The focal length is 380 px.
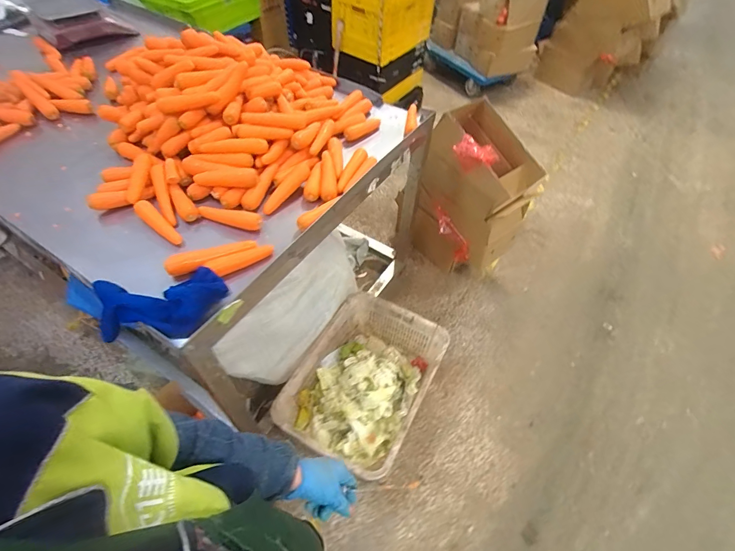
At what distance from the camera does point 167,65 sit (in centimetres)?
119.4

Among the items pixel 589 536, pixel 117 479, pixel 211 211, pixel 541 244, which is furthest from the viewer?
pixel 541 244

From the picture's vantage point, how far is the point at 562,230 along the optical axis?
2417 millimetres

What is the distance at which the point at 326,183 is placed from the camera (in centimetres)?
109.1

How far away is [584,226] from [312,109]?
1.963 metres

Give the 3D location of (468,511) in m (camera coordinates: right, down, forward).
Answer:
(0.369, 0.865, 1.391)

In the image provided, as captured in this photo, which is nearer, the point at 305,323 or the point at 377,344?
the point at 305,323

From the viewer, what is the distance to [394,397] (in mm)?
1485

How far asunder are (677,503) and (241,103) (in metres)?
2.113

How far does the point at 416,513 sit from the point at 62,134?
1.813 m

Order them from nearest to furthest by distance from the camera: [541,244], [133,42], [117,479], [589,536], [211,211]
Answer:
1. [117,479]
2. [211,211]
3. [589,536]
4. [133,42]
5. [541,244]

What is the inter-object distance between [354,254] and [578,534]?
4.980ft

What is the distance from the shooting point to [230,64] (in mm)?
1168

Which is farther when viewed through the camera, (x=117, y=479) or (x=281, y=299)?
(x=281, y=299)

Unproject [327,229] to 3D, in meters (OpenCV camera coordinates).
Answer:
(-0.110, -0.128, 1.051)

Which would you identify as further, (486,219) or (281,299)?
(486,219)

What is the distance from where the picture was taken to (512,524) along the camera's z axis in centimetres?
137.4

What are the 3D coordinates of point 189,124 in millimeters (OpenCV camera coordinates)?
(-526, -446, 1121)

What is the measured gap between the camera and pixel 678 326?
1896 millimetres

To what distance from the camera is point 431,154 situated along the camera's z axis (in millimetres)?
1629

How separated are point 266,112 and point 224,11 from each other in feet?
5.699

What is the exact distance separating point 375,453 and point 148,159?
4.064ft

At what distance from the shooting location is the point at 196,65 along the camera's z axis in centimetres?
117.7
